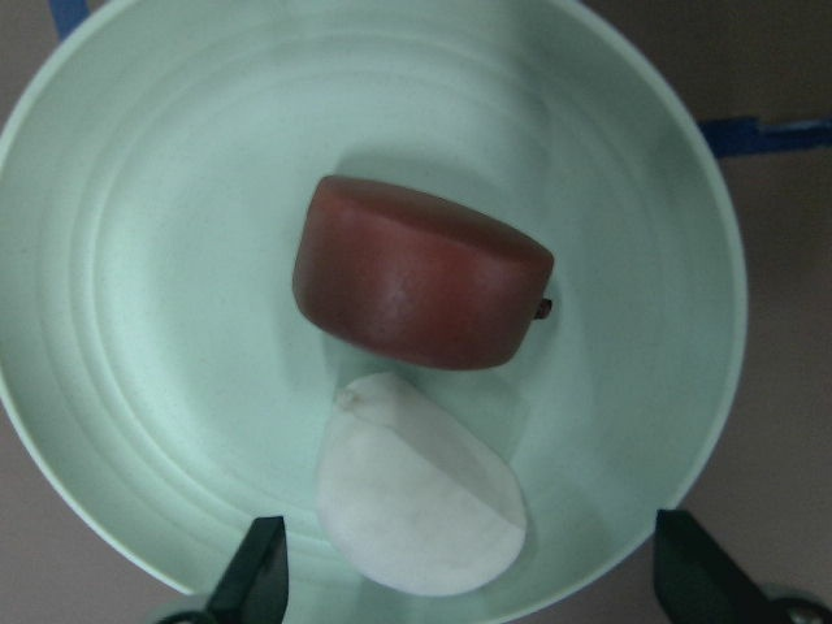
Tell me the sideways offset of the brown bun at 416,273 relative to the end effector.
left by 1.3cm
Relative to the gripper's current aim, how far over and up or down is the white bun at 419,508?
left by 1.3cm, then up by 0.4cm
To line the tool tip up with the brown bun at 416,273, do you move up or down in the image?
up
